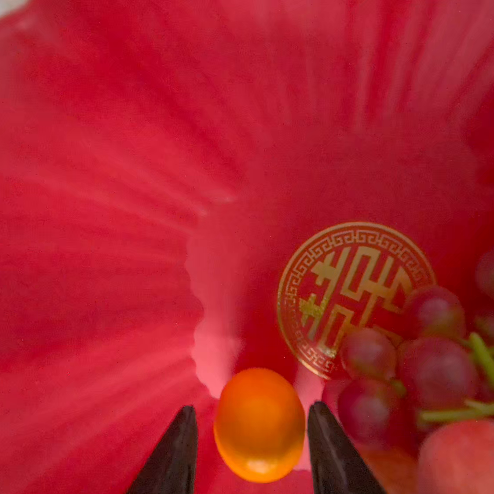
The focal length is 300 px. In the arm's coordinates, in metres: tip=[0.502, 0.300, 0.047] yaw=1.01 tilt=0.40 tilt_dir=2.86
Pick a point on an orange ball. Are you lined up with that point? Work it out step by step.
Orange ball: pixel (259, 422)
Spot straight below the gripper: (249, 419)
Gap right in the picture ≈ 0.003 m
Gap up in the picture ≈ 0.002 m
Picture right, in the arm's axes = (cos(yaw), sin(yaw)) = (cos(1.01), sin(1.01)) = (0.532, 0.847)
Picture up, in the arm's axes = (-sin(yaw), cos(yaw)) = (-0.847, 0.532)
Move = gap right · picture right + gap up · picture up = 0.003 · (0.532, 0.847) + 0.002 · (-0.847, 0.532) = (0.000, 0.004) m
New position = tip + move = (0.502, 0.300) + (0.000, 0.004) = (0.502, 0.304) m
Distance to move = √(0.000² + 0.004²) = 0.004 m
Lined up (within 0.02 m)? 0.004 < 0.02, so yes
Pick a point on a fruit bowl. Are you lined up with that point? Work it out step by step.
Fruit bowl: pixel (188, 184)
Spot straight below the gripper: (249, 419)
Gap right in the picture ≈ -0.023 m
Gap up in the picture ≈ 0.072 m
Picture right, in the arm's axes = (cos(yaw), sin(yaw)) = (cos(1.01), sin(1.01)) = (0.532, 0.847)
Picture up, in the arm's axes = (-sin(yaw), cos(yaw)) = (-0.847, 0.532)
Move = gap right · picture right + gap up · picture up = -0.023 · (0.532, 0.847) + 0.072 · (-0.847, 0.532) = (-0.073, 0.019) m
New position = tip + move = (0.502, 0.300) + (-0.073, 0.019) = (0.429, 0.319) m
Distance to move = √((-0.073)² + 0.019²) = 0.075 m
Lined up (within 0.02 m)? 0.075 ≥ 0.02, so no
